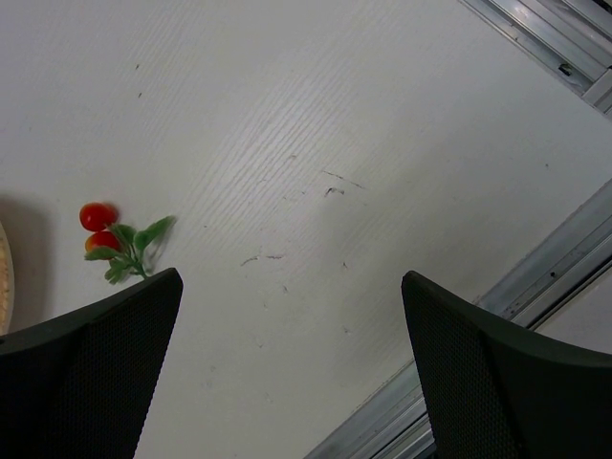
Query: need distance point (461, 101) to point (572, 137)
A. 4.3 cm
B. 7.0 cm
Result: B
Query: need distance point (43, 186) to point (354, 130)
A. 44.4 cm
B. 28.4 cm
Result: B
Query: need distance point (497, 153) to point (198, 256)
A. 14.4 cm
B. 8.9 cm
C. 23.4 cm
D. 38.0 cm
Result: C
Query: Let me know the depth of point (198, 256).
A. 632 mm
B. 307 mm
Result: B
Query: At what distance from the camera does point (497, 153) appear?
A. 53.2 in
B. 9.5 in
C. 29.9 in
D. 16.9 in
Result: B
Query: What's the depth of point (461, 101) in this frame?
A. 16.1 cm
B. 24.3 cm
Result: B
